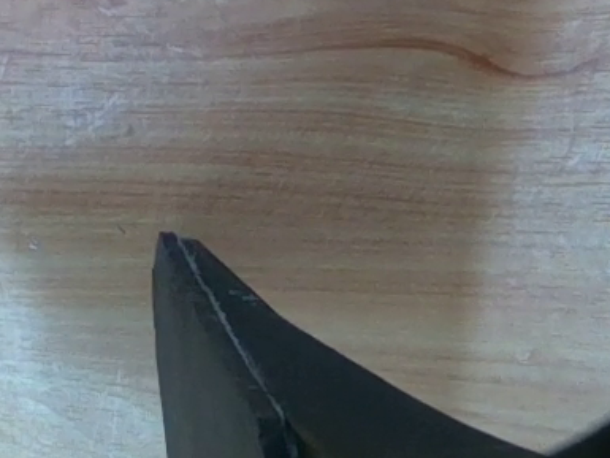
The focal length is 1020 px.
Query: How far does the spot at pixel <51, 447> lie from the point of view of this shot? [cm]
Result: 16.7
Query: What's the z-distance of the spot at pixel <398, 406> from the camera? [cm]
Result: 9.1
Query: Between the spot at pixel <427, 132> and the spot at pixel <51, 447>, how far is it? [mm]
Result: 78
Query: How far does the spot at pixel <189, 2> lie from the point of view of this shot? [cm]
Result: 14.6
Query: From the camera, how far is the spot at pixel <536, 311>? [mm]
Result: 151
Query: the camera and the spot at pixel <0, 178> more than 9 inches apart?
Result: nope
